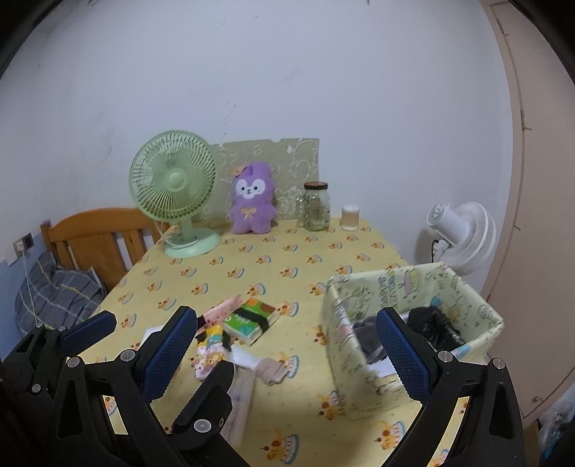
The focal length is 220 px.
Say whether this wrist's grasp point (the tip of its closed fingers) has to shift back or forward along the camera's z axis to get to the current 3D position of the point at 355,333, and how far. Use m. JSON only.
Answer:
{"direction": "forward", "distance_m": 0.114}

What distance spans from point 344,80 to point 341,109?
0.111 metres

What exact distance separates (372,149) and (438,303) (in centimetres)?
57.7

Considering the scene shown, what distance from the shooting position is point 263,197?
64.0 centimetres

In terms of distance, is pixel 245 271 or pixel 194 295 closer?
pixel 194 295

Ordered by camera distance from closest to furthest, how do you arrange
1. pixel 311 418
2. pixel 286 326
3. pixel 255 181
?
pixel 311 418 < pixel 286 326 < pixel 255 181

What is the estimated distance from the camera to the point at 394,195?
737 millimetres

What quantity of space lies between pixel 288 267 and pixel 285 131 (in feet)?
1.455

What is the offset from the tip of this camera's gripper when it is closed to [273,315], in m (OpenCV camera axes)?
(-0.020, 0.071, 0.200)

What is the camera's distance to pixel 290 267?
0.485m

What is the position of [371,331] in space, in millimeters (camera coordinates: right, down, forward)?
(100, 99, 232)

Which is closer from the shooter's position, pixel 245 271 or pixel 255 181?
pixel 245 271

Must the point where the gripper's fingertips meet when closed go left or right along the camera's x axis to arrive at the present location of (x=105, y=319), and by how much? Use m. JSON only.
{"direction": "left", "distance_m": 0.139}

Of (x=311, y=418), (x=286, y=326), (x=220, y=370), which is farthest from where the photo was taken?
(x=286, y=326)

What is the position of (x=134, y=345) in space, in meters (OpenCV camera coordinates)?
(-0.246, 0.161, 0.273)

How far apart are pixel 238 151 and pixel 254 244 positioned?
1.037 ft

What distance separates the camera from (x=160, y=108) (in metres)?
0.569

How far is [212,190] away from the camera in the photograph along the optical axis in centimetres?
51.5

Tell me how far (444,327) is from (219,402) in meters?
0.284

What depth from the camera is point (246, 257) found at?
1.760ft

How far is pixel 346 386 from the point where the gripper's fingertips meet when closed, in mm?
122

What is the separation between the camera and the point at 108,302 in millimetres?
362

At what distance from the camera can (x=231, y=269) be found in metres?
0.489

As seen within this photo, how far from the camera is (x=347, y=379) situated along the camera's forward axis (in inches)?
6.89

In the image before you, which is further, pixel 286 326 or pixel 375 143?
pixel 375 143

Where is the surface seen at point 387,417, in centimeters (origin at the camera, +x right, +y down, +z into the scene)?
(11.4, 19.3, 17.4)

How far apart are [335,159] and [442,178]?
0.469 m
